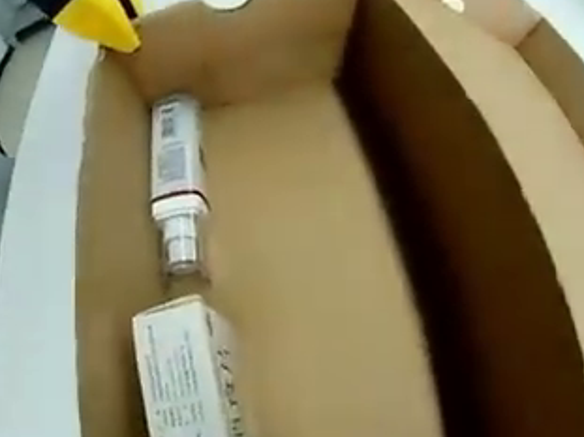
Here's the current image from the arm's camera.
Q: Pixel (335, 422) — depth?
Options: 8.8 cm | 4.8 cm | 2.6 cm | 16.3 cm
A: 16.3 cm
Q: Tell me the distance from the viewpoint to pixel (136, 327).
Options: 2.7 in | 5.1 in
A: 5.1 in
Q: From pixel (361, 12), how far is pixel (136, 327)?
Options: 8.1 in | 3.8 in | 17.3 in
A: 8.1 in
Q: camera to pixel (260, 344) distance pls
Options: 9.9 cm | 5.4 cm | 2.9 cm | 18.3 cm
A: 18.3 cm
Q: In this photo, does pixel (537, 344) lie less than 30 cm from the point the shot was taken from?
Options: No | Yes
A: Yes
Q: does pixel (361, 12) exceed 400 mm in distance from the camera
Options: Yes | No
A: No
